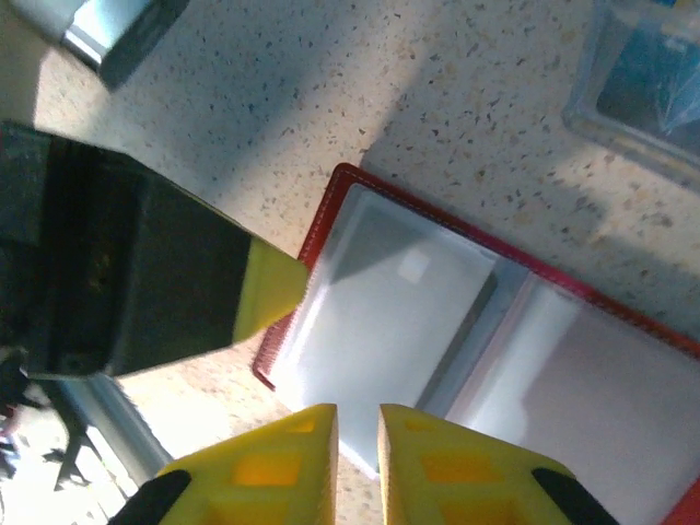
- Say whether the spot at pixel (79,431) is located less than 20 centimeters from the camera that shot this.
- No.
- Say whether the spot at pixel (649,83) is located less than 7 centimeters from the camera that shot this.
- No.
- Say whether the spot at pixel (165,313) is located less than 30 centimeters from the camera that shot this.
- Yes.
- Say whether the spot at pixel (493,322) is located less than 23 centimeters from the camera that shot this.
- Yes.
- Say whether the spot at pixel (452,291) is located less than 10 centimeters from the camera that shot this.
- No.
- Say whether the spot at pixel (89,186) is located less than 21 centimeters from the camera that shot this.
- Yes.
